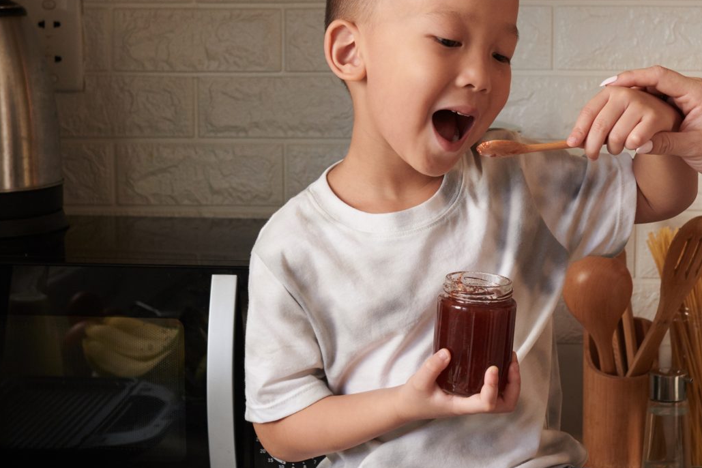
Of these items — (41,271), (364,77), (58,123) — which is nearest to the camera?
(364,77)

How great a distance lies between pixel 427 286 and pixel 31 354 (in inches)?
20.0

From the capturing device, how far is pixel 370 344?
4.46ft

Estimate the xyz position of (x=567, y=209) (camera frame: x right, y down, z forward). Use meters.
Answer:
(0.22, -0.02, 1.40)

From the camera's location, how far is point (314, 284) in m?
1.36

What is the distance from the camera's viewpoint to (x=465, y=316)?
3.99ft

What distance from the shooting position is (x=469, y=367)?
1.23 meters

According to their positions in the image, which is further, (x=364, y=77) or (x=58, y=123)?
(x=58, y=123)

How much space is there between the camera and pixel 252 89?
1972 millimetres

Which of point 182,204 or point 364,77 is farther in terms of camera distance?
point 182,204

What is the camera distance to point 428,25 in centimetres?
128

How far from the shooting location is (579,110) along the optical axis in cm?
192

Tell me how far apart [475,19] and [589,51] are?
2.13 feet

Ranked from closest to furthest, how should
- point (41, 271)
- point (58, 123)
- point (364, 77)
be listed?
point (364, 77)
point (41, 271)
point (58, 123)

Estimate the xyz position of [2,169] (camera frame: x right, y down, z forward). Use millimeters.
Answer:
(-424, -80, 1765)

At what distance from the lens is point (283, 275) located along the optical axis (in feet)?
4.45

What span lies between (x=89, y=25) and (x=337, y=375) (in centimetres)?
83

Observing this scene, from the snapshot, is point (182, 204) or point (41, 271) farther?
point (182, 204)

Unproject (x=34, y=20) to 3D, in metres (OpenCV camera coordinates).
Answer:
(-0.44, -0.30, 2.00)

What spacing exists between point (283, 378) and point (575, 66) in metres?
0.77

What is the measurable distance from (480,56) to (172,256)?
0.49 m

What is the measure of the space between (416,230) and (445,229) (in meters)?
0.03

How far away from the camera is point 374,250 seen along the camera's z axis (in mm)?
1358
